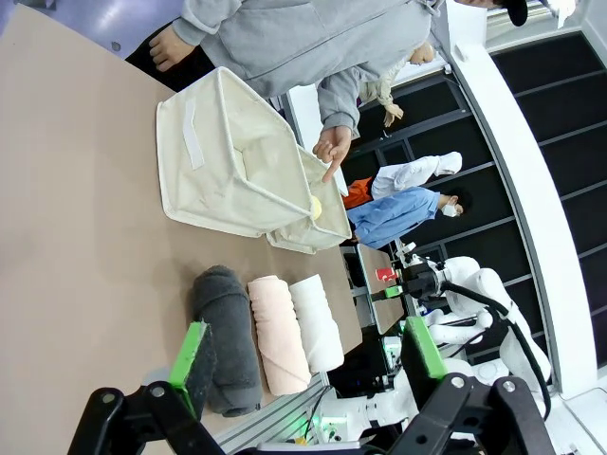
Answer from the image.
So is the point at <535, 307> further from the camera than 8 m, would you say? no
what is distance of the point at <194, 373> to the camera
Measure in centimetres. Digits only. 11
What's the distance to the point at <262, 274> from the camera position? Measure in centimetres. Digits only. 69
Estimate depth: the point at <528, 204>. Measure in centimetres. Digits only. 326
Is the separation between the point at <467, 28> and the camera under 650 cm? yes
